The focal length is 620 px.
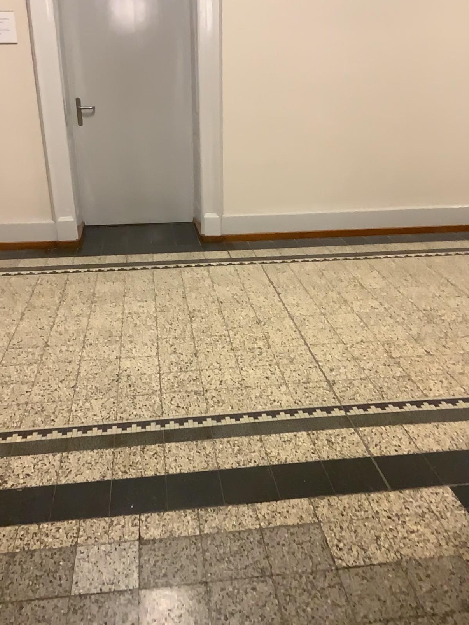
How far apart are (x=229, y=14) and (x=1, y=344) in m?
2.97

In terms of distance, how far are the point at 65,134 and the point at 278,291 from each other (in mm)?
2132

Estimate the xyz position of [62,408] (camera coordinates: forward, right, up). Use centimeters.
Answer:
(277, -77, -43)

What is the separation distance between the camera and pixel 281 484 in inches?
89.8

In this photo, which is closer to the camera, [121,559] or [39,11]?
[121,559]

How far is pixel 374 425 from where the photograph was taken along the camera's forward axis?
265 cm

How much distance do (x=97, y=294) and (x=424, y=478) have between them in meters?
2.47

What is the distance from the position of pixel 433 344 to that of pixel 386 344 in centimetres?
25

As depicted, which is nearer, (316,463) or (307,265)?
(316,463)

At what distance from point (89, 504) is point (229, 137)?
3.45 m

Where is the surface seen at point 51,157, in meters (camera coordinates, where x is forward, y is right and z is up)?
(4.76, -1.41, 1.19)

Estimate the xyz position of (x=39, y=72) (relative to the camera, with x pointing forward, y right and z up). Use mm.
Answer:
(4592, -1449, 1779)

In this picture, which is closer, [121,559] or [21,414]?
[121,559]

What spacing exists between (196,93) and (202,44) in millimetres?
358

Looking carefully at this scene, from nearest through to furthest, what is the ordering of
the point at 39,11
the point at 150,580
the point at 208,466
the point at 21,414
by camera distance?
the point at 150,580 < the point at 208,466 < the point at 21,414 < the point at 39,11

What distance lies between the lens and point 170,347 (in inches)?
131

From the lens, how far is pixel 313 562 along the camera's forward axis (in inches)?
76.1

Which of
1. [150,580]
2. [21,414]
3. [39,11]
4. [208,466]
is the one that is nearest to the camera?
[150,580]

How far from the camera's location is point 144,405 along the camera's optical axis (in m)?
2.80

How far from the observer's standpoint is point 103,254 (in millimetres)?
4848

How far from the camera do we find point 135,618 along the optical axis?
68.4 inches

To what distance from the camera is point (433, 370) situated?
3.09 meters

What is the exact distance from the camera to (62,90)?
15.6 ft
